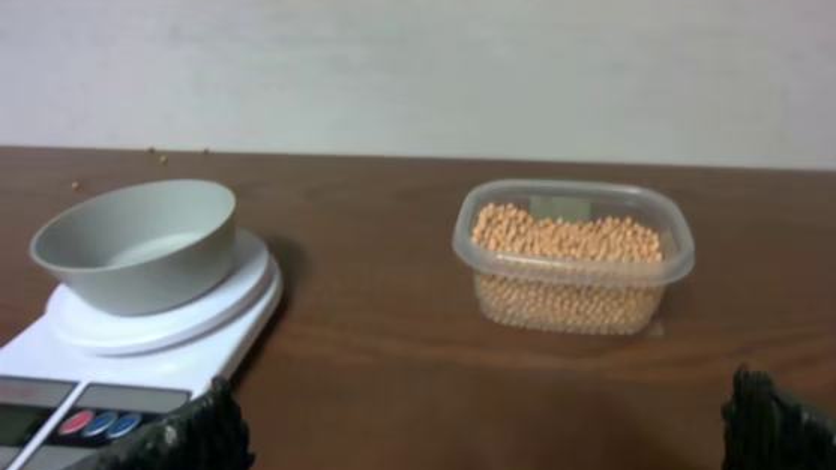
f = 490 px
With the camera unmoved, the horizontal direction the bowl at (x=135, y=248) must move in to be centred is right.
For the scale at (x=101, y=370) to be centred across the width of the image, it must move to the right.
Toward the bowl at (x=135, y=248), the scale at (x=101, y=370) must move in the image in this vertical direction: up.
